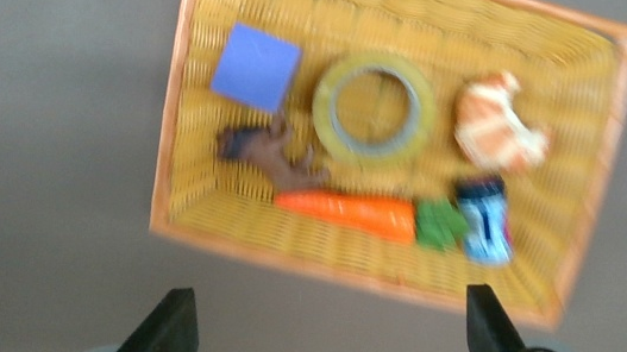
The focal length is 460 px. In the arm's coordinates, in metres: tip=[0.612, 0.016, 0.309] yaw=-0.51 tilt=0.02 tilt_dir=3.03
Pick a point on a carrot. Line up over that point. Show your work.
Carrot: pixel (388, 218)
Where the gripper would land: (355, 150)
Gap right in the picture ≈ 0.031 m
Gap up in the picture ≈ -0.064 m
Picture right, in the arm's axes = (cos(yaw), sin(yaw)) = (cos(-0.51), sin(-0.51)) = (0.873, -0.488)
Picture up, in the arm's axes = (-sin(yaw), cos(yaw)) = (0.488, 0.873)
Move = gap right * picture right + gap up * picture up = 0.031 * (0.873, -0.488) + (-0.064) * (0.488, 0.873) = (-0.004, -0.071) m
New position = tip + move = (0.612, 0.016) + (-0.004, -0.071) = (0.608, -0.055) m
Length of the move = sqrt((-0.004)^2 + (-0.071)^2) = 0.071 m
Lined up to begin with (within 0.02 m)? 0.071 >= 0.02, so no
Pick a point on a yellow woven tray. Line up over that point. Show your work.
Yellow woven tray: pixel (338, 1)
Where the gripper would land: (355, 150)
Gap right in the picture ≈ -0.014 m
Gap up in the picture ≈ 0.144 m
Picture right, in the arm's axes = (cos(yaw), sin(yaw)) = (cos(-0.51), sin(-0.51)) = (0.873, -0.488)
Picture up, in the arm's axes = (-sin(yaw), cos(yaw)) = (0.488, 0.873)
Move = gap right * picture right + gap up * picture up = -0.014 * (0.873, -0.488) + 0.144 * (0.488, 0.873) = (0.058, 0.133) m
New position = tip + move = (0.612, 0.016) + (0.058, 0.133) = (0.670, 0.149) m
Length of the move = sqrt(0.058^2 + 0.133^2) = 0.145 m
Lined up to begin with (within 0.02 m)? 0.145 >= 0.02, so no
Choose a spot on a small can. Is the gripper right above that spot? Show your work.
Small can: pixel (483, 206)
Where the gripper would land: (355, 150)
Gap right in the picture ≈ 0.121 m
Gap up in the picture ≈ -0.052 m
Picture right, in the arm's axes = (cos(yaw), sin(yaw)) = (cos(-0.51), sin(-0.51)) = (0.873, -0.488)
Picture up, in the arm's axes = (-sin(yaw), cos(yaw)) = (0.488, 0.873)
Move = gap right * picture right + gap up * picture up = 0.121 * (0.873, -0.488) + (-0.052) * (0.488, 0.873) = (0.080, -0.104) m
New position = tip + move = (0.612, 0.016) + (0.080, -0.104) = (0.692, -0.088) m
Length of the move = sqrt(0.080^2 + (-0.104)^2) = 0.131 m
Lined up (within 0.02 m)? 0.131 >= 0.02, so no
